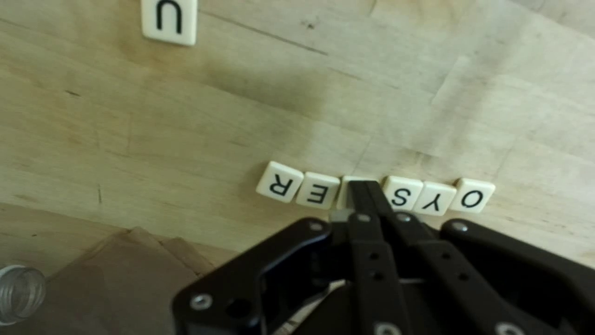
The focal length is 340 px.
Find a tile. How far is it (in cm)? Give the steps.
Location: (280, 183)
Edge pixels: (263, 175), (297, 189)
Span in pixels = sqrt((297 - 263)**2 + (189 - 175)**2) = 37 px
Real span ~ 1.9 cm
Distance = focal length * real span / span in pixels = 340 * 1.9 / 37 = 17.5 cm
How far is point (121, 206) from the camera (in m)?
0.176
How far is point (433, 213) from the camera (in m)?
0.184
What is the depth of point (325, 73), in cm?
14.2
